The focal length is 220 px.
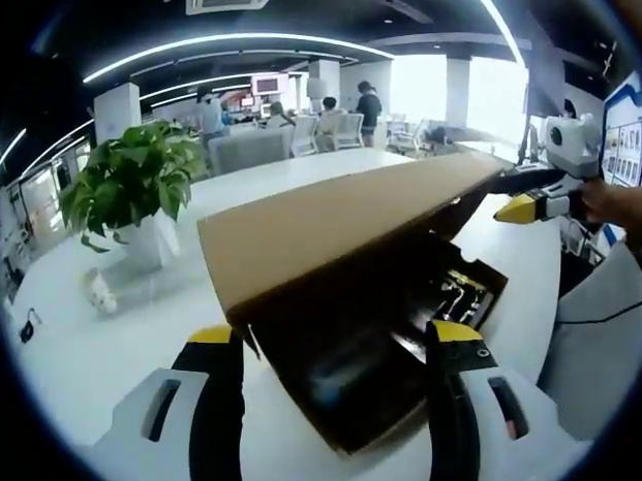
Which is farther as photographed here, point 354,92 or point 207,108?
point 354,92

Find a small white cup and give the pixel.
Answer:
(96, 292)

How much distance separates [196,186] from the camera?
2.701 feet

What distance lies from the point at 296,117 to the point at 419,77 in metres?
3.753

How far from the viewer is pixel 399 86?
4.213 m

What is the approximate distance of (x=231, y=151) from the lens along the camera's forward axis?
0.987 m

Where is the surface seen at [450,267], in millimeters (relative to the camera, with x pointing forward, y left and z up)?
(289, -195, -43)

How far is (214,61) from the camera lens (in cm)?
356.2

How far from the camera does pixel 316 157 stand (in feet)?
3.526

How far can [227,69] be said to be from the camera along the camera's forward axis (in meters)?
4.279

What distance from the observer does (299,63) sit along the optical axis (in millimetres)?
4842

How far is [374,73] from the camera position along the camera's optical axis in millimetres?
4568

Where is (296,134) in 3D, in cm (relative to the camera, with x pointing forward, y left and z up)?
(250.4, 32.1, 131.7)

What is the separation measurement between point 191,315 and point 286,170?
0.730 metres

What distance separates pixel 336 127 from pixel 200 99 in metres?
1.905

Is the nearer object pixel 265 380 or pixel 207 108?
pixel 265 380

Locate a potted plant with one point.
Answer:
[135,197]

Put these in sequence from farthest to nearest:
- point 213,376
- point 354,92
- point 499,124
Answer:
point 354,92 > point 499,124 > point 213,376

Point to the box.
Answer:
(404, 404)

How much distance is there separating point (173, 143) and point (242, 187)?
1.338 feet
